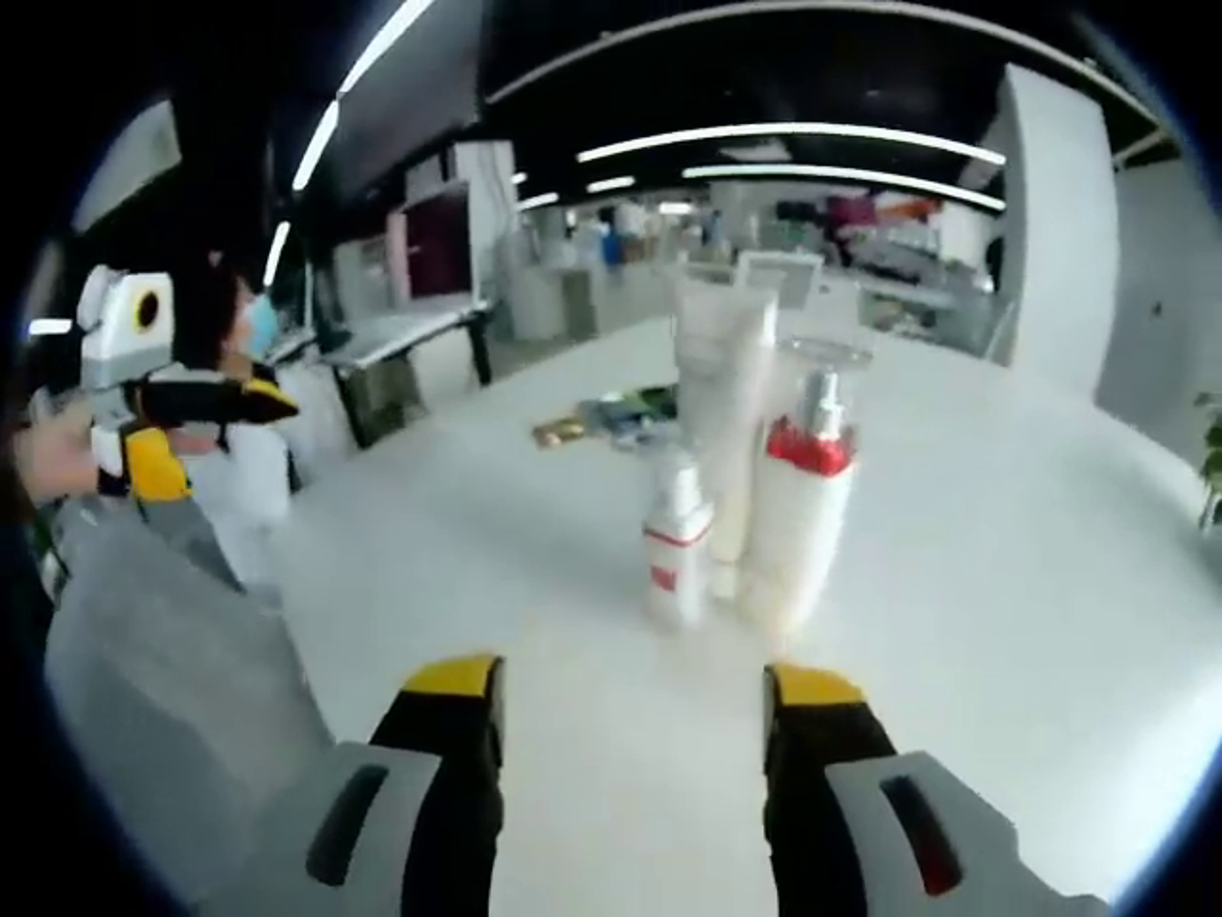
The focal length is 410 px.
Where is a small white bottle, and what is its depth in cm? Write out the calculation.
Position in the image: (680, 516)
Endpoints: (643, 532), (708, 539)
Span in pixels = sqrt((708 - 643)^2 + (539 - 532)^2) = 65 px
Physical span ≈ 3.1 cm
Distance from the camera = focal length * physical span / span in pixels = 410 * 3.1 / 65 = 19.6 cm
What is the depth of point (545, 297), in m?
3.45
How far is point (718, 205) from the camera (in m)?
4.23
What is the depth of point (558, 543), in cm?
31.0
